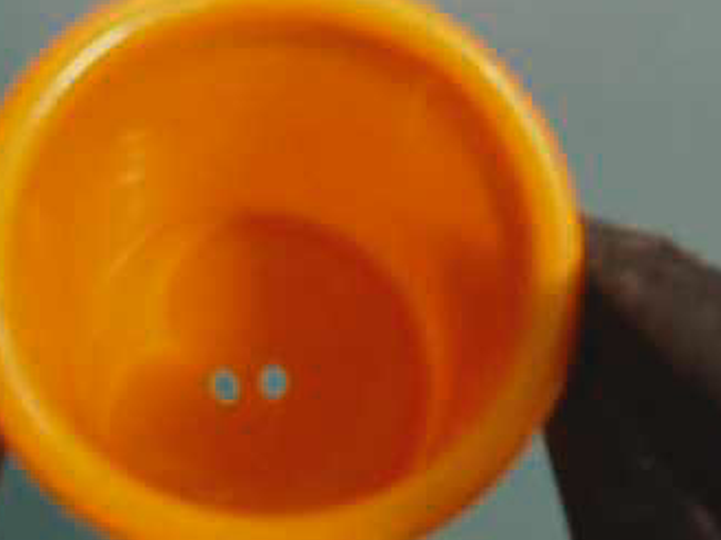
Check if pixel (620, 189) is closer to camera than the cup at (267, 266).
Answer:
No.
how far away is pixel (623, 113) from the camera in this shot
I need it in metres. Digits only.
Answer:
0.247
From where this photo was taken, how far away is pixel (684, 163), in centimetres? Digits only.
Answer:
24.6
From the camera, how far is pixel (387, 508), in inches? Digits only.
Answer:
4.9
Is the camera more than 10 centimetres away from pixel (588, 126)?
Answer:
Yes.
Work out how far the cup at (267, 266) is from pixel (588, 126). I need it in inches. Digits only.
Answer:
4.0
